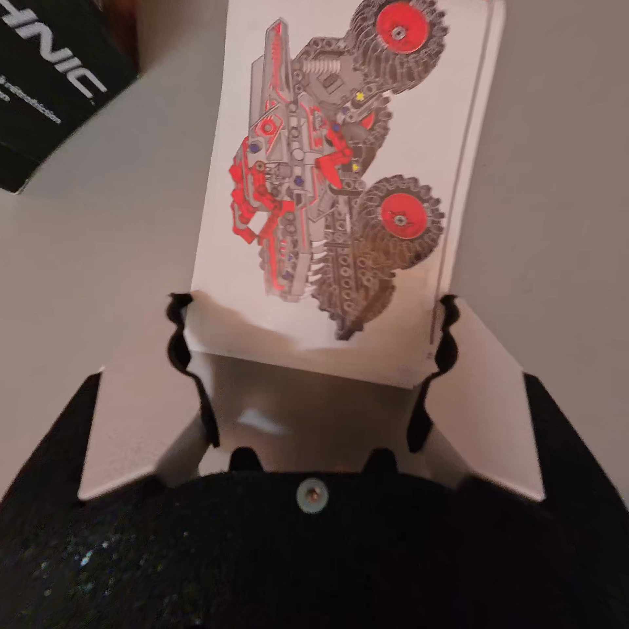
Give me the range from the camera to the spot at pixel (15, 334). A rough figure will do. -> Roughly 142 millimetres.
Compute the depth of the grey table located at (85, 255) in camera coordinates. A rough figure will do. -> Roughly 141 millimetres.
Does the spot at pixel (192, 285) lie beyond 300 millimetres of the camera? Answer yes or no. -> No.
Camera-to-spot at pixel (167, 172) range? A rough figure will do. -> Roughly 139 millimetres.
Where along the depth axis is the spot at pixel (62, 313), counting from the camera? A rough figure will do. -> Roughly 142 millimetres.
Less than 210 millimetres between the lens and the spot at pixel (266, 412)? Answer yes or no. -> Yes.
What's the depth to the spot at pixel (28, 391)? A rough figure will do. -> Roughly 143 millimetres.
